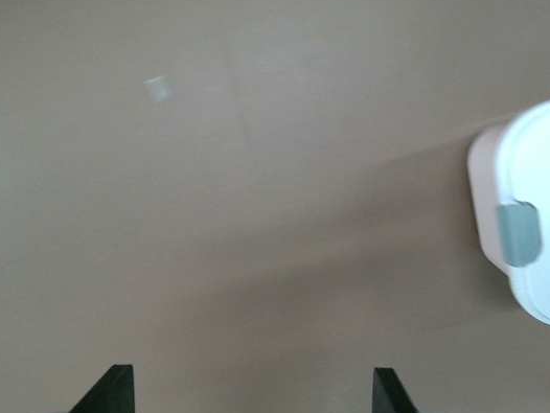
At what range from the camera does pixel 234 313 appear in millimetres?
581

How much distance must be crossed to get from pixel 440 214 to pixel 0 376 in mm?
697

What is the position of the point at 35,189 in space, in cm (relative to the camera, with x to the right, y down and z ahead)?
(-32.9, -2.3, 55.8)

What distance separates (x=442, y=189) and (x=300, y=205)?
0.191 m

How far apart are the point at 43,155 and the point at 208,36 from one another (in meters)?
0.272

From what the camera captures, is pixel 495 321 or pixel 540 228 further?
pixel 495 321

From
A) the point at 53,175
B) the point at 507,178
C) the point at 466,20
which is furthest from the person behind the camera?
the point at 53,175

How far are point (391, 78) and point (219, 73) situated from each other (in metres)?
0.219

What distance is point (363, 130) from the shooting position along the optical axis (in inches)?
20.84

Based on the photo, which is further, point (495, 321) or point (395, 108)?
point (495, 321)

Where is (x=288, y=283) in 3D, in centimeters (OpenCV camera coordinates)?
(1.8, 11.0, 57.0)

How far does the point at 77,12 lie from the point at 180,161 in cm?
22.1

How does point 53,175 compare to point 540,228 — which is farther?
point 53,175

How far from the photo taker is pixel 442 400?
23.41 inches

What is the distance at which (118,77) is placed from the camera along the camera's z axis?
1.731 feet

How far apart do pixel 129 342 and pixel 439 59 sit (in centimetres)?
57.9

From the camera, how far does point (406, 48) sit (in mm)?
510

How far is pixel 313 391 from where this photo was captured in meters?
0.600

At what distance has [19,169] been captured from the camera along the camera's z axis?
0.553 metres

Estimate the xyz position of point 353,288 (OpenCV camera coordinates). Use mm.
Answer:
(112, 116, 568)

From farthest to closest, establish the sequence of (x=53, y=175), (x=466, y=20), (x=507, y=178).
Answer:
(x=53, y=175) → (x=466, y=20) → (x=507, y=178)

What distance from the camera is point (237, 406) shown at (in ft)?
1.997

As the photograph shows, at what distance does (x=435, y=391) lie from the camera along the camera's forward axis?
592 millimetres
